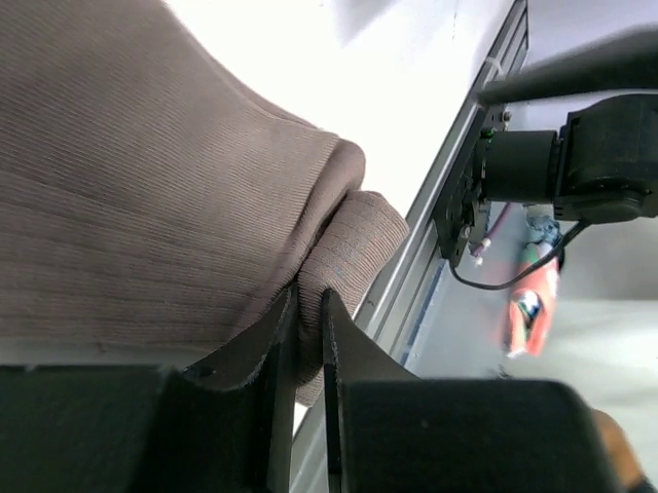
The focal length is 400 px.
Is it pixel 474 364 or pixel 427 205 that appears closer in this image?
pixel 427 205

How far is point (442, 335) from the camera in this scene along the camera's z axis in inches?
13.93

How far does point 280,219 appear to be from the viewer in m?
0.14

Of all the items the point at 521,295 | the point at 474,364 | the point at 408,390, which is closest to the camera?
the point at 408,390

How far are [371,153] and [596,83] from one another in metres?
0.11

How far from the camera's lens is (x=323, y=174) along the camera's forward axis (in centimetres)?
15.7

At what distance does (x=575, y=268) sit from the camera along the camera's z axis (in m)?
0.90

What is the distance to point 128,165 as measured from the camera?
0.10 m

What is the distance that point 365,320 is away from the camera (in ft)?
0.77

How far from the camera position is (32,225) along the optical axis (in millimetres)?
87

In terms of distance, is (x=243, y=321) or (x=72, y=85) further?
(x=243, y=321)

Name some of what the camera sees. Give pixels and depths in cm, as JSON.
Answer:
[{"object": "sock", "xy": [144, 175], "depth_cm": 10.4}]

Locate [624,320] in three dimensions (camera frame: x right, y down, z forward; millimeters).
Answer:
(668, 162, 894)

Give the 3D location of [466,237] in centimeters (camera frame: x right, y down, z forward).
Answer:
(11.7, -1.0, 33.9)

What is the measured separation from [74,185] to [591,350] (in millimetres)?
1134

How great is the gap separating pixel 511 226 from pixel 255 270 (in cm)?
57.9

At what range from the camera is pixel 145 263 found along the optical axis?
0.11 meters

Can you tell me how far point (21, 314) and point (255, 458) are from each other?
62mm
